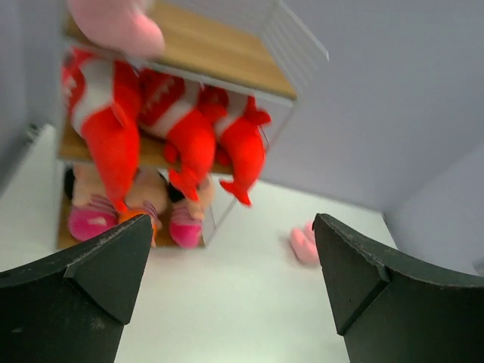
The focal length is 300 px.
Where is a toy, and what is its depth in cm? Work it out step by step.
Position in the image: (115, 24)
Edges: (79, 28), (159, 28)
Span in the image = 159 - 79 = 80 px
True span: about 7.0 cm
Depth = focal length * true span / span in the image = 300 * 7.0 / 80 = 26.2 cm
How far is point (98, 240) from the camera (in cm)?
10.4
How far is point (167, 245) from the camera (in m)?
0.634
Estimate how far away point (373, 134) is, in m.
0.822
